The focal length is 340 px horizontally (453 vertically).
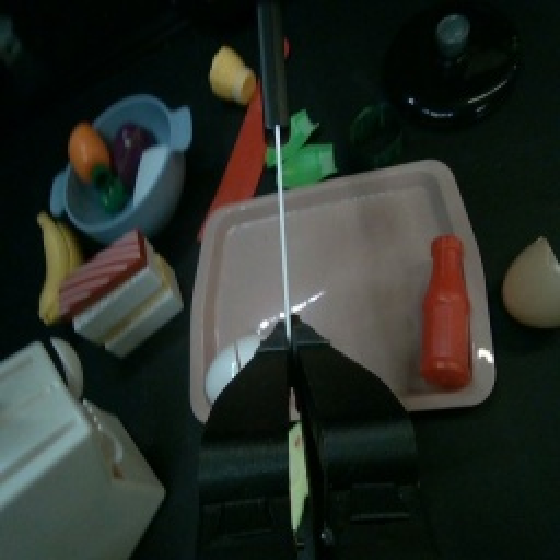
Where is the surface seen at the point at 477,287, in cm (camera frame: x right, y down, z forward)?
(14.5, 0.3, 25.0)

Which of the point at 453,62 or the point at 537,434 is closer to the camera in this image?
the point at 537,434

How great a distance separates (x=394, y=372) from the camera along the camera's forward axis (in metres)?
0.26

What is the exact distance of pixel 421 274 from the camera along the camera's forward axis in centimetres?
27.7

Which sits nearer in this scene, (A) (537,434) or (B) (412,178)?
(A) (537,434)

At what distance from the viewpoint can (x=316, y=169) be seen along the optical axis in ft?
1.11

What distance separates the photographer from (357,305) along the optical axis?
28.5 cm

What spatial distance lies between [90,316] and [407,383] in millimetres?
263

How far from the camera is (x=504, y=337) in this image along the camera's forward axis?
0.24 metres

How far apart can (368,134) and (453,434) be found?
8.27 inches

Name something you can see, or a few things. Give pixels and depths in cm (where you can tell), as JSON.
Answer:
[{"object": "pink tray", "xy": [362, 241]}, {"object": "white carton", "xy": [66, 464]}, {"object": "pairing knife", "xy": [281, 208]}, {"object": "red bottle", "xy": [445, 307], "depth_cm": 23.4}, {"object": "blue fruit bowl", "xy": [110, 176]}, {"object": "banana", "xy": [57, 267]}]

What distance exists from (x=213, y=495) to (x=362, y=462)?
0.03 metres

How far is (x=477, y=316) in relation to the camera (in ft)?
0.80

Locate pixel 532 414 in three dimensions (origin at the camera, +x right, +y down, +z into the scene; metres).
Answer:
(0.167, 0.066, 0.225)

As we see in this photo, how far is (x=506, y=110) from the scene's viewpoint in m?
0.30

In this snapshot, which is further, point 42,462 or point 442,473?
point 442,473

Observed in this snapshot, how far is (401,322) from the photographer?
0.27 meters

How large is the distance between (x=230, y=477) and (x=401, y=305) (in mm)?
231
